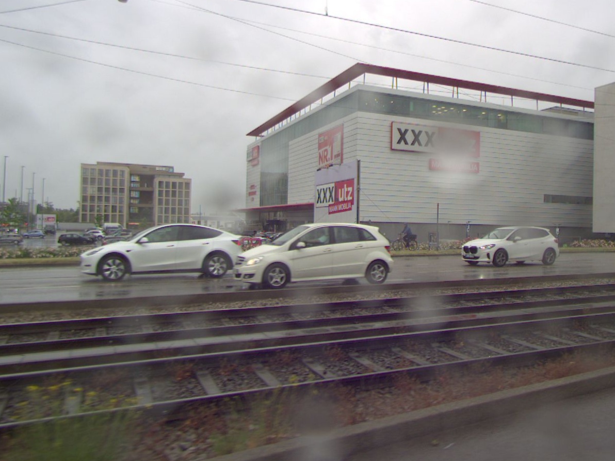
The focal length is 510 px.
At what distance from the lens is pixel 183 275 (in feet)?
50.6

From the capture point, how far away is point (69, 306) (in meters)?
9.77

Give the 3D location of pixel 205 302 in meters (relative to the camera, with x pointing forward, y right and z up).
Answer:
(10.48, -2.05, -1.40)

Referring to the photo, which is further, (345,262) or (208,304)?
(345,262)

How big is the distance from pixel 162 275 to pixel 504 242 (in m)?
13.0

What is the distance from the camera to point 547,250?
68.3 ft

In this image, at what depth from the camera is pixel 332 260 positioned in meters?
12.9

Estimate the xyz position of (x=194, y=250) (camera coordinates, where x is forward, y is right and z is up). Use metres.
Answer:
(15.54, -3.35, -0.55)

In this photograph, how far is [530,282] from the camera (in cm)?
1379

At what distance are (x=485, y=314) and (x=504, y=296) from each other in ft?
10.8

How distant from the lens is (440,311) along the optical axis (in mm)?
9406

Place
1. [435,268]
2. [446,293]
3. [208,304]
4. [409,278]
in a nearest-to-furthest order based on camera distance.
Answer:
[208,304]
[446,293]
[409,278]
[435,268]

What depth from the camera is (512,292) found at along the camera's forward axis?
1201 centimetres

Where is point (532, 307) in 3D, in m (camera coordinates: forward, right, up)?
(9.10, 4.12, -1.35)

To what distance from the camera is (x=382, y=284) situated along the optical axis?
1219 cm

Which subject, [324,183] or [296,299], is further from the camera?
[324,183]

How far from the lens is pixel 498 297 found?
11.5 meters

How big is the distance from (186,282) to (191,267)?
453 millimetres

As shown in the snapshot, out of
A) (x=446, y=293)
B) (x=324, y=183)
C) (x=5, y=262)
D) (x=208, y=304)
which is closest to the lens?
(x=208, y=304)

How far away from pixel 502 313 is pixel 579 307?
1.94 m

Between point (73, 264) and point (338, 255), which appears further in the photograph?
point (73, 264)

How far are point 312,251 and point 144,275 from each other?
5472 millimetres

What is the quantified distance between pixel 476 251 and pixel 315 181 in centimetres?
2168
